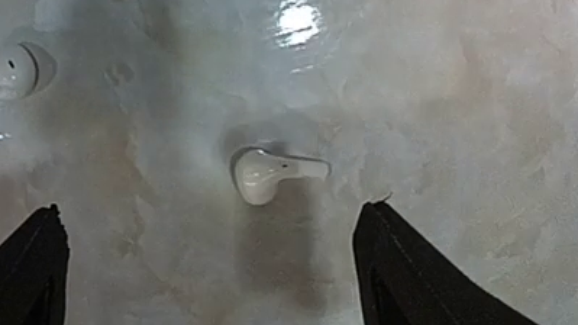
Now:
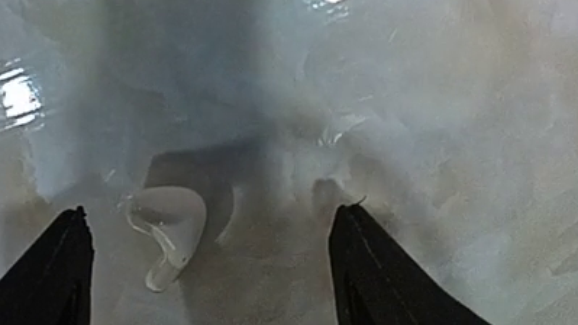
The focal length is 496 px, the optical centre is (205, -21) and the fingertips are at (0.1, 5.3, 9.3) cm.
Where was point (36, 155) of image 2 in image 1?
[140, 138]
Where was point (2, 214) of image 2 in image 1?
[99, 184]
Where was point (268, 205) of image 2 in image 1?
[308, 182]
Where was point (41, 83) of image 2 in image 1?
[153, 84]
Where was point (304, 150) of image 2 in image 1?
[337, 145]
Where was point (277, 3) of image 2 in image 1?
[330, 45]
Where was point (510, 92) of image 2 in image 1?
[474, 121]
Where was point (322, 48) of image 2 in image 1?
[356, 78]
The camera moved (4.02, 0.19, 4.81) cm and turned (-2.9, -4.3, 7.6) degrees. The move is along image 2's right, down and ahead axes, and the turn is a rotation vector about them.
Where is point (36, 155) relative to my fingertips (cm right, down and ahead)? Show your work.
Match in image 1: (140, 138)
Lens distortion: significant, but it mostly cancels in the depth
With the camera's turn undone = (140, 138) rotated by (2.9, 4.3, -7.6) degrees = (198, 115)
Disparity in x = 198 - 36 = 162 px
Pixels from centre = 198 - 205 = -7 px
Depth = (focal length × move right - pixels from centre × move ahead) / disparity = (496 × 4.02 - (-7) × 4.81) / 162 = (1993.92 - (-33.67)) / 162 = 2027.59 / 162 = 12.5 cm
Right of the camera ≈ -4.6 cm
Down from the camera ≈ 4.9 cm
Offset = (right, down, depth) - fingertips = (-4.6, 4.9, 12.5) - (0.1, 5.3, 9.3) = (-4.7, -0.4, 3.2) cm
Is that point where the fingertips would close? no
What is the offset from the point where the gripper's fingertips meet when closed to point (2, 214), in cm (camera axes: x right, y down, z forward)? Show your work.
Match in image 1: (99, 184)
Lens distortion: too large to triangulate
Depth by eye ≈ 11.7 cm
Right of the camera ≈ -5.5 cm
Down from the camera ≈ 6.4 cm
Offset = (right, down, depth) - fingertips = (-5.5, 6.4, 11.7) - (0.1, 5.3, 9.3) = (-5.6, 1.1, 2.4) cm
Is that point where the fingertips would close? no
